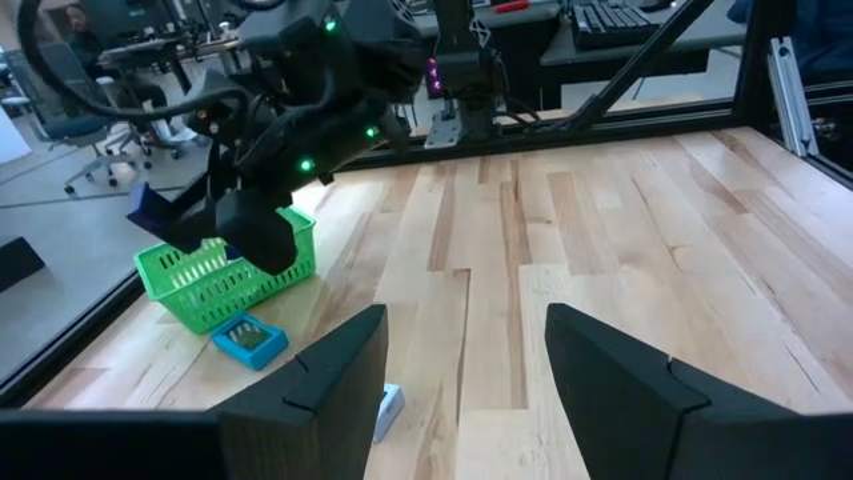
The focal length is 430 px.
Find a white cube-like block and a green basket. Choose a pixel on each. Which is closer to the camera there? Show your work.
White cube-like block: at (392, 412), depth ≈ 27.4 cm
Green basket: at (205, 286), depth ≈ 37.0 cm
Comparison: 27.4 < 37.0
Closer: white cube-like block
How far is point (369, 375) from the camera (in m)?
0.084
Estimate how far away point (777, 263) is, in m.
0.337
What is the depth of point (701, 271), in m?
0.344
